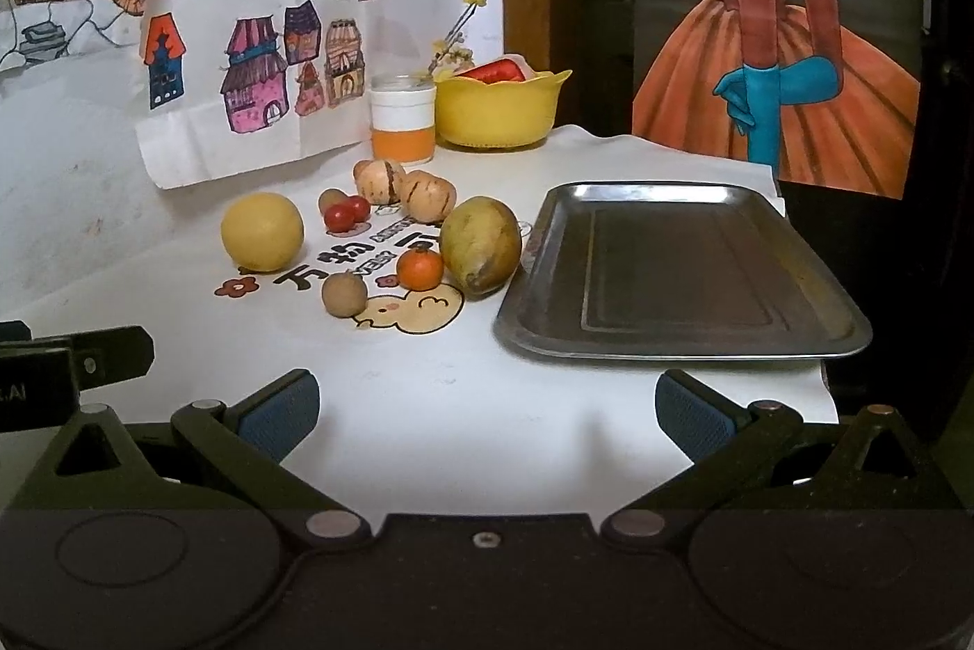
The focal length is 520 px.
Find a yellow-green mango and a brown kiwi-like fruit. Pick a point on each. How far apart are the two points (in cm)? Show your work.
Yellow-green mango: pixel (482, 244), depth ≈ 30.1 cm
Brown kiwi-like fruit: pixel (344, 295), depth ≈ 28.6 cm
Offset in the image plane ≈ 8.3 cm
Depth offset = 30.1 − 28.6 = 1.5 cm
Distance = √(offset in the image plane² + depth offset²) = √(8.3² + 1.5²) = 8.4 cm
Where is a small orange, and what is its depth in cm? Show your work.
Pixel: (420, 267)
Edge pixels: (403, 253), (437, 287)
Size in pixels = √((437 − 403)² + (287 − 253)²) = 48 px
Actual size ≈ 3.0 cm
Depth = focal length × actual size ÷ size in pixels = 520 × 3.0 ÷ 48 = 32.5 cm
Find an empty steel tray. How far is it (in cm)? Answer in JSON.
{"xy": [683, 278], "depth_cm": 33.0}
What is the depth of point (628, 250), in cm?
37.7
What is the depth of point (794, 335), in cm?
24.7
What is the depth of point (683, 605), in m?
0.04
